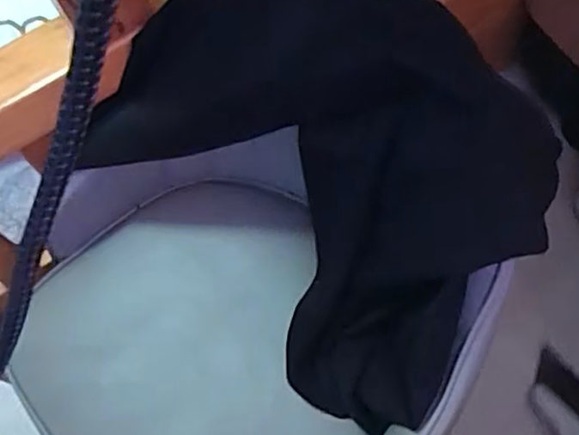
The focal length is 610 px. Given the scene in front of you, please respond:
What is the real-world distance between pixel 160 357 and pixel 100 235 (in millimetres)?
162

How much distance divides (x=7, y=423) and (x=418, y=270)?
867mm

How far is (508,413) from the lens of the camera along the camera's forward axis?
1058mm

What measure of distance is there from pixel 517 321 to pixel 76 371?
73.0 centimetres

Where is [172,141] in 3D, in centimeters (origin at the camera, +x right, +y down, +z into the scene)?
(-11.5, -7.9, 62.2)

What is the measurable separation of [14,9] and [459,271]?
0.620m

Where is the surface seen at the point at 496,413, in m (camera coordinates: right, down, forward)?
(0.362, 0.336, 1.065)

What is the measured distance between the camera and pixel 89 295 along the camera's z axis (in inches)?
27.46

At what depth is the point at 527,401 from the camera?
1.047m

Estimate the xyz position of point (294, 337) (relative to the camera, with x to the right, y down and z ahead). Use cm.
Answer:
(0.8, 11.9, 63.1)

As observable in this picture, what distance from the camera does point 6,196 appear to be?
2.759ft

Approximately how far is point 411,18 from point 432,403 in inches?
12.35

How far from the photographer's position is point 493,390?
107.1 centimetres

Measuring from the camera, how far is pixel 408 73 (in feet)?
1.468

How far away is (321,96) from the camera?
51.4 centimetres

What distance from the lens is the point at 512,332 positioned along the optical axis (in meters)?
1.058

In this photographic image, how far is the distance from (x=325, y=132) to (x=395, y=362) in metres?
0.212

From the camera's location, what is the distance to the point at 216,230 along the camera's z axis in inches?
28.64
